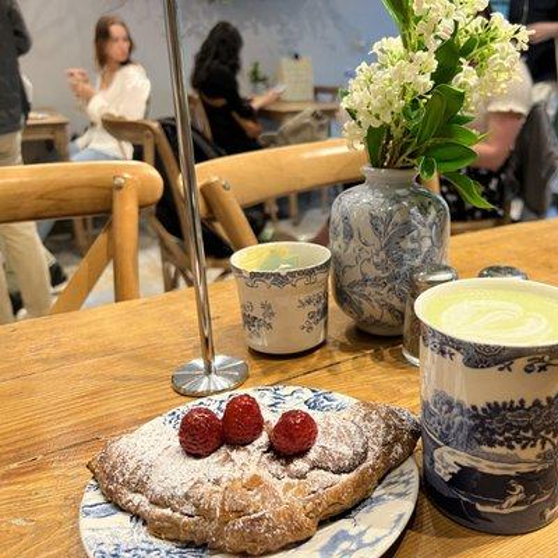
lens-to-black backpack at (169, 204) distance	2.07m
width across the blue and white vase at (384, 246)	0.10m
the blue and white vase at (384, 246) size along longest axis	0.14m
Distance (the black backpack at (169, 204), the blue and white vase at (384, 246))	1.33m
